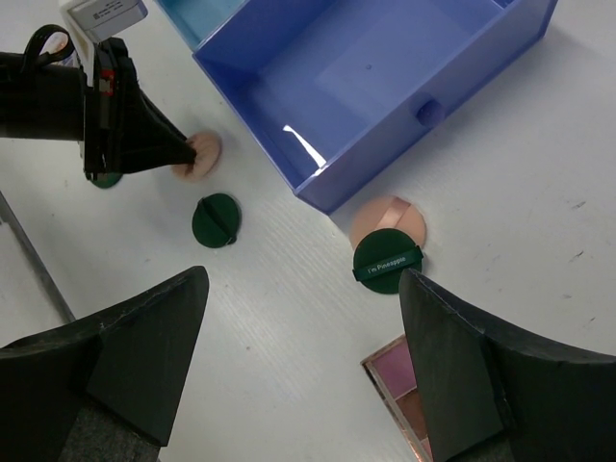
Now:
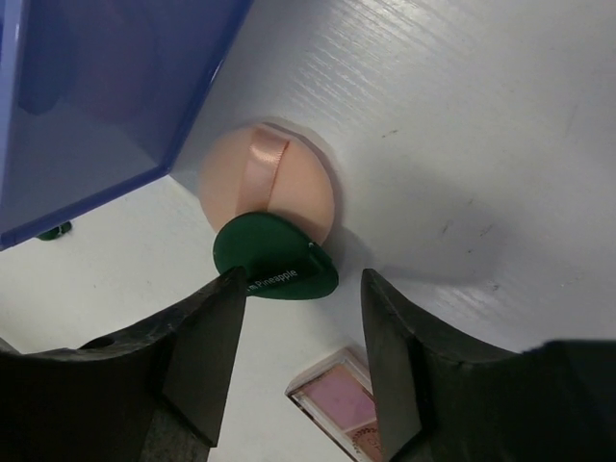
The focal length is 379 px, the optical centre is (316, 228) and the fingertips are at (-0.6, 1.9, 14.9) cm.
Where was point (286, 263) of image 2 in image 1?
[399, 253]
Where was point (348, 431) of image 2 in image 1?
[398, 399]
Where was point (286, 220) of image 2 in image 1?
[405, 233]
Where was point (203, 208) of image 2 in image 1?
[347, 235]
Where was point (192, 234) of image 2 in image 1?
[329, 252]
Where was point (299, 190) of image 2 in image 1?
[411, 225]
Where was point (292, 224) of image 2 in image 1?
[407, 236]
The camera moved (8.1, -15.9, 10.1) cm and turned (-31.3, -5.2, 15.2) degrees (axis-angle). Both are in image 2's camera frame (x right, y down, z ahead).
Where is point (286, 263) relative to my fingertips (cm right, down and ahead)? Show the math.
Match in image 1: (399, 253)
Lens distortion: small
Without the rotation = (399, 253) rotated by (31.3, 5.2, -15.2) degrees = (425, -3)
Shift in y = -3 - 263 = -266 px
Pixels from centre = -3 - 228 = -231 px
Depth = (focal length · move down - pixels from centre · move ahead) / shift = (379 · (-15.9) - (-231) · 10.1) / (-266) = (-6026.1 - (-2333.1)) / (-266) = -3693 / (-266) = 13.9 cm
Right of the camera = (x - centre x) · depth / focal length = (286 - 316) · 13.9 / 379 = -1.1 cm
Down from the camera = (y - centre y) · depth / focal length = (263 - 228) · 13.9 / 379 = 1.3 cm
Offset = (right, down, depth) - fingertips = (-1.1, 1.3, 13.9) - (-0.6, 1.9, 14.9) = (-0.5, -0.6, -1.0) cm
Between the fingers? maybe
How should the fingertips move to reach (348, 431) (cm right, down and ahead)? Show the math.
Match in image 1: (398, 399)
Lens distortion: small
Without the rotation = (398, 399) rotated by (31.3, 5.2, -15.2) degrees = (442, 155)
Shift in y = 155 - 431 = -276 px
Pixels from centre = 155 - 228 = -73 px
Depth = (focal length · move down - pixels from centre · move ahead) / shift = (379 · (-15.9) - (-73) · 10.1) / (-276) = (-6026.1 - (-737.3)) / (-276) = -5288.8 / (-276) = 19.2 cm
Right of the camera = (x - centre x) · depth / focal length = (348 - 316) · 19.2 / 379 = 1.6 cm
Down from the camera = (y - centre y) · depth / focal length = (431 - 228) · 19.2 / 379 = 10.3 cm
Offset = (right, down, depth) - fingertips = (1.6, 10.3, 19.2) - (-0.6, 1.9, 14.9) = (2.2, 8.4, 4.3) cm
Between the fingers? no
